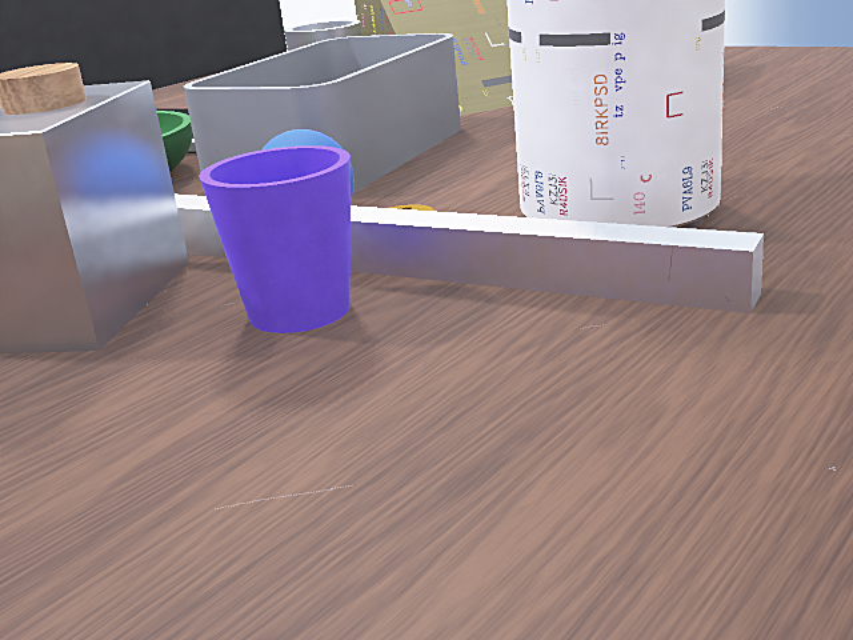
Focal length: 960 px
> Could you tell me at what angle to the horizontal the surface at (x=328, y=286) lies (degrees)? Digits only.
82
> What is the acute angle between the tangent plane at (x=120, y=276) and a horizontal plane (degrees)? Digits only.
90
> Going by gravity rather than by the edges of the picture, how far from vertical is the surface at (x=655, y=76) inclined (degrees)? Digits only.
0
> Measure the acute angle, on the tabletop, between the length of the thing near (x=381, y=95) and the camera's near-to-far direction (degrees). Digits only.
29
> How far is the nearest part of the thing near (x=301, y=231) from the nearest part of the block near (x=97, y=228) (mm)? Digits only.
35
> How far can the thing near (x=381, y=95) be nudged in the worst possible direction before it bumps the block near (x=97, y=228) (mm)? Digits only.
78
